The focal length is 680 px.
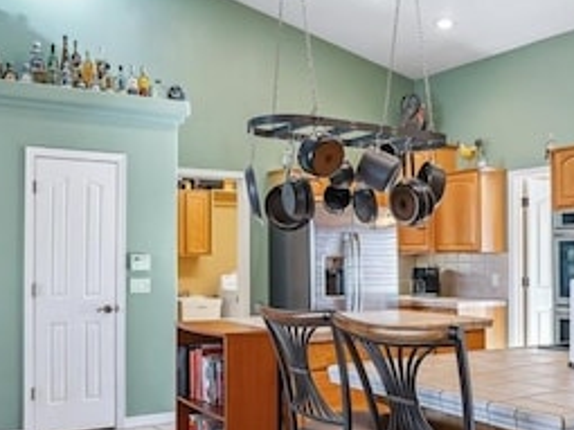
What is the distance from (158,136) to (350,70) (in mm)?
2623

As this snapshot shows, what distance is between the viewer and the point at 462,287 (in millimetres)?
6737

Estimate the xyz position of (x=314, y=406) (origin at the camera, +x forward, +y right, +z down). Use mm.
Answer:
(2184, 87, 628)

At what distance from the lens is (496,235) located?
246 inches

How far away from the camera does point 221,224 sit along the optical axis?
6.63 metres

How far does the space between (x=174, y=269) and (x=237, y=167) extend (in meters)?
1.44

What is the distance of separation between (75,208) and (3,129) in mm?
739

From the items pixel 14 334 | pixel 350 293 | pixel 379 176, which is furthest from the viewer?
pixel 350 293

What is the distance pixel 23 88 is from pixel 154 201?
4.09ft

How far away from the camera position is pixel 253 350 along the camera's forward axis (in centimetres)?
347

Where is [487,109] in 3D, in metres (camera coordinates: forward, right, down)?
(6.65, 1.93, -1.01)

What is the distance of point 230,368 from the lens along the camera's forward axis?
11.2 feet

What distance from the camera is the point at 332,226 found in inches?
240

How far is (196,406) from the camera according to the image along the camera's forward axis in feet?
12.2

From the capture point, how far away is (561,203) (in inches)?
204

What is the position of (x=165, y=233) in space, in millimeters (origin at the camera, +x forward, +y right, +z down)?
(5395, -972, 153)

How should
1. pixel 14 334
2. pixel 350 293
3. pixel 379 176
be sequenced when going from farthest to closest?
pixel 350 293
pixel 14 334
pixel 379 176

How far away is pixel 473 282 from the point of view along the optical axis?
6616 millimetres

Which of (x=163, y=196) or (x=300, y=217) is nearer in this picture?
(x=300, y=217)

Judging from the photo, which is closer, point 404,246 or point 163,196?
point 163,196

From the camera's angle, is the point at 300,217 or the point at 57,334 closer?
the point at 300,217

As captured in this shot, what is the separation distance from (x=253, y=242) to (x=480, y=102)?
2608mm

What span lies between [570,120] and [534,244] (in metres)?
1.12
